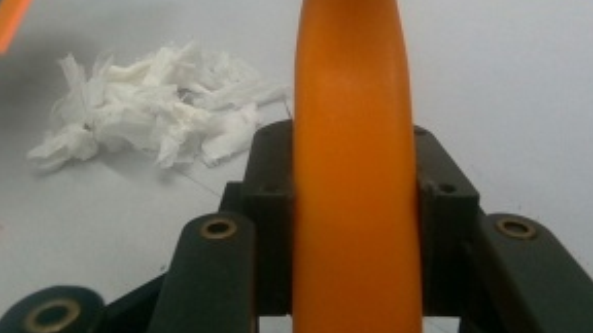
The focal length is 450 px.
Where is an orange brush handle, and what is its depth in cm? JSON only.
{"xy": [357, 303], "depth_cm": 7.2}
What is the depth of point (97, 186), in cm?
26.6
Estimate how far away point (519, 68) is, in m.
0.294
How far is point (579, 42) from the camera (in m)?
0.305
